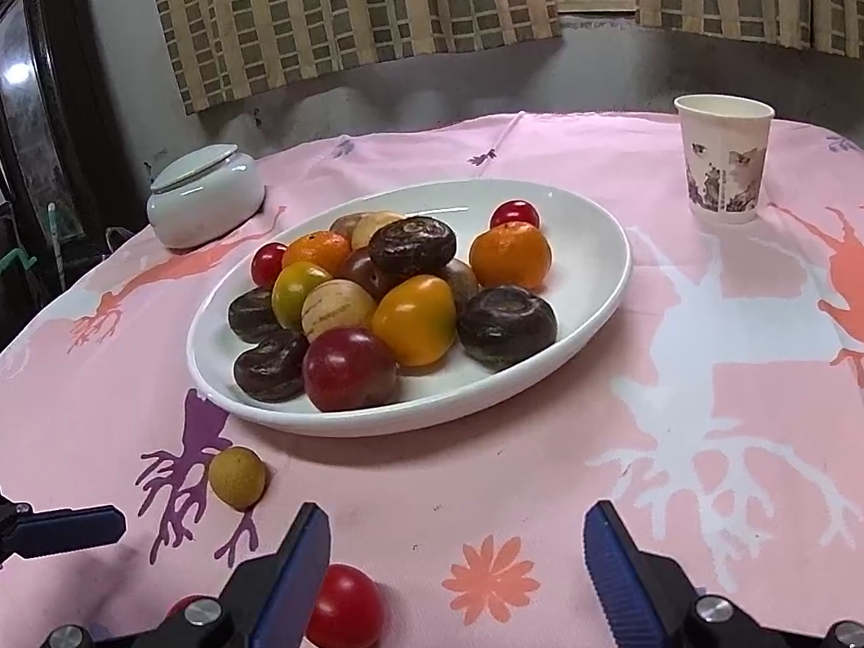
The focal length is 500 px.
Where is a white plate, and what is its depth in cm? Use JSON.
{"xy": [590, 250], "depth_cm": 27.8}
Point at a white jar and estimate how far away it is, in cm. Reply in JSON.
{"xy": [205, 191], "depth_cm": 44.0}
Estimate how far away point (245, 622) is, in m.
0.075
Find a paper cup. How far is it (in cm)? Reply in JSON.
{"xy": [727, 132], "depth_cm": 25.9}
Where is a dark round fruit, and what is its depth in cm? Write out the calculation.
Pixel: (505, 324)
Edge pixels: (462, 346), (548, 303)
Size in the image = √((548 - 462)² + (346 - 303)²) = 96 px
True size ≈ 4.4 cm
Distance = focal length × true size / size in the image = 500 × 4.4 / 96 = 22.9 cm
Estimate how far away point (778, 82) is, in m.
0.707
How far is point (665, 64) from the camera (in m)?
0.776
